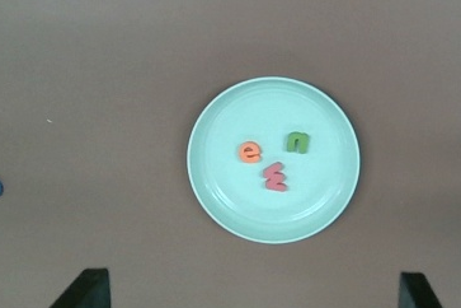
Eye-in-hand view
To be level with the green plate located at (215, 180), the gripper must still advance 41.5 cm.
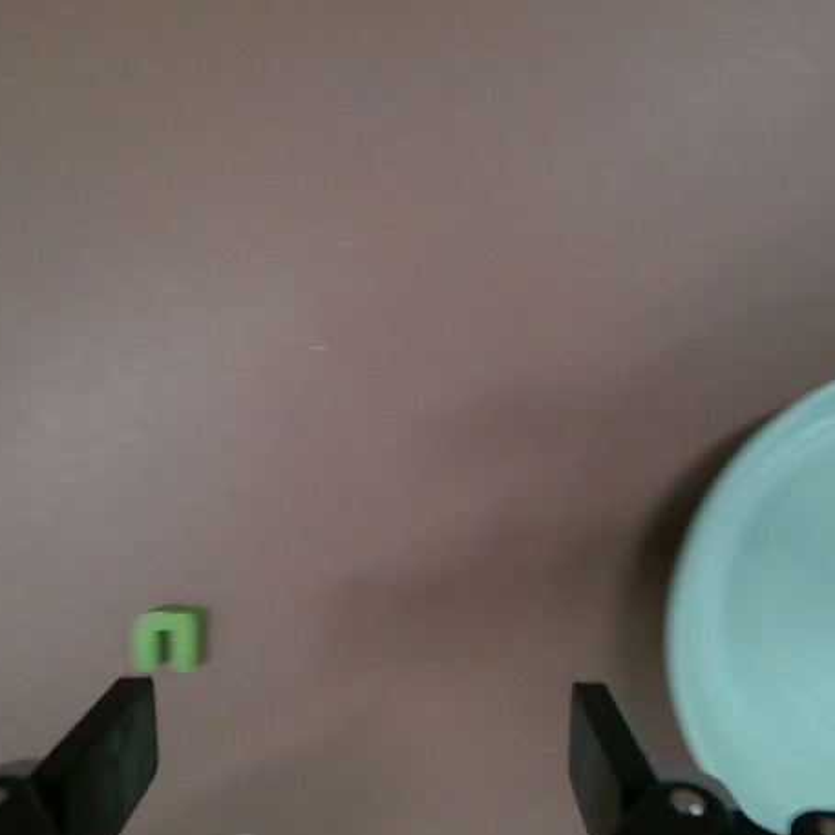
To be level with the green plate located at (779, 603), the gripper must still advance 9.9 cm.
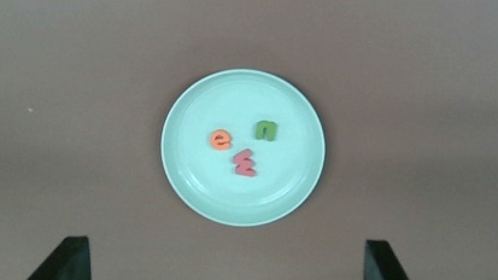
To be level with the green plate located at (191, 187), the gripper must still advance 41.2 cm.
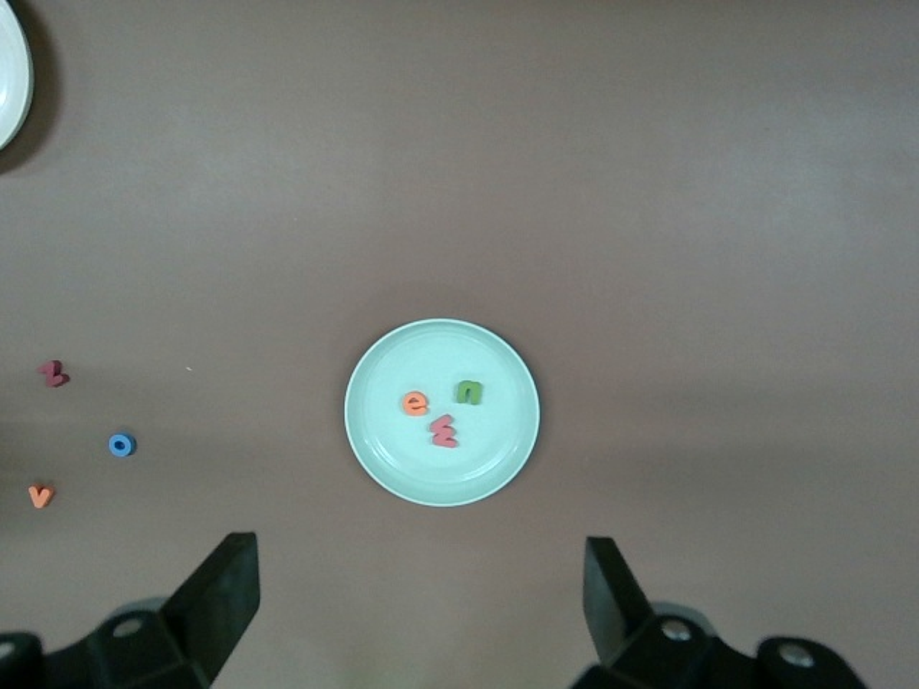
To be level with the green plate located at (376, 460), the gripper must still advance 41.3 cm.
